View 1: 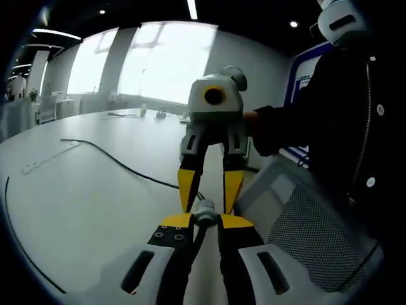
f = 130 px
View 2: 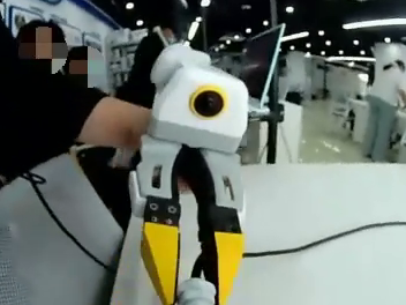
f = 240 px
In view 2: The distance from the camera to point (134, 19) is 449.9 cm.
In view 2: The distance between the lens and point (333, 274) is 27.3 cm.
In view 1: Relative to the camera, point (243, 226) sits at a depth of 8.3 cm.
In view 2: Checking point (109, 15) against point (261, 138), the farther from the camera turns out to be point (109, 15).
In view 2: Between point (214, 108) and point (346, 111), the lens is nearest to point (214, 108).
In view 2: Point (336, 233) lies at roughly 35.9 cm from the camera.
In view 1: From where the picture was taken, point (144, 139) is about 58.2 cm away.
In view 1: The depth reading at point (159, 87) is 219.3 cm.
